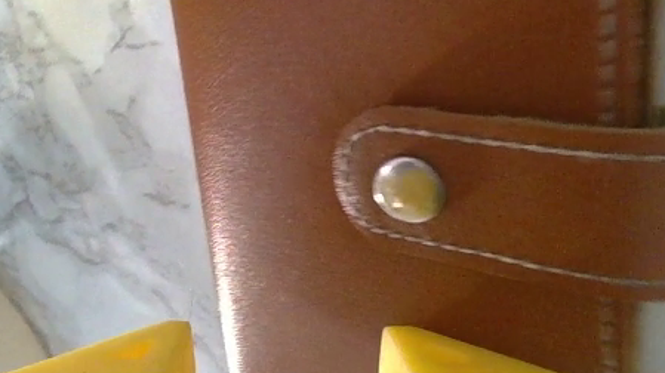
left/right distance from the fingertips to the card holder located at (403, 51)
[cm] Count left as positive.
-1.5

How far away does the card holder located at (403, 51) sit from the point where this was shot, in cm?
7.7

Please report the up or down distance, in the wrist camera image, between the gripper's pointing line and the card holder located at (403, 51). [cm] Use signs: + is up.
+4.9

